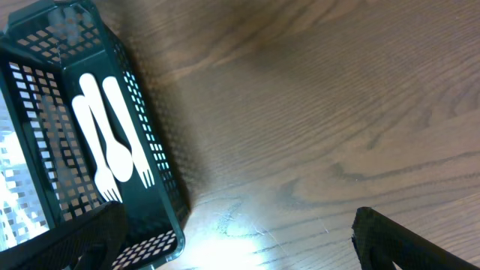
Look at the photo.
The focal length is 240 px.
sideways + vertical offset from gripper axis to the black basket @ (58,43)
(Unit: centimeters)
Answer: Left 22.5 centimeters / up 4.9 centimeters
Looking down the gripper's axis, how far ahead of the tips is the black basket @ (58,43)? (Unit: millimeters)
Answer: Approximately 247 millimeters
